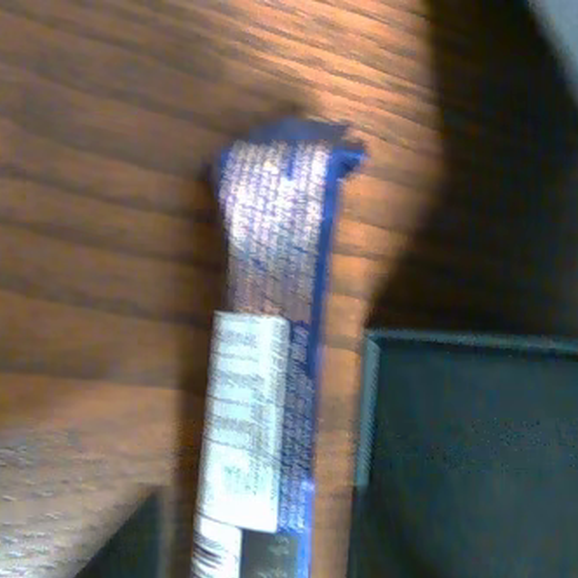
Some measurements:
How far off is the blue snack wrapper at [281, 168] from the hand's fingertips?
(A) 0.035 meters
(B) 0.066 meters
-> (B)
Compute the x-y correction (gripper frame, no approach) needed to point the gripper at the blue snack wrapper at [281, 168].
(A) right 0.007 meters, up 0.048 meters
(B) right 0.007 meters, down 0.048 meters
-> (A)
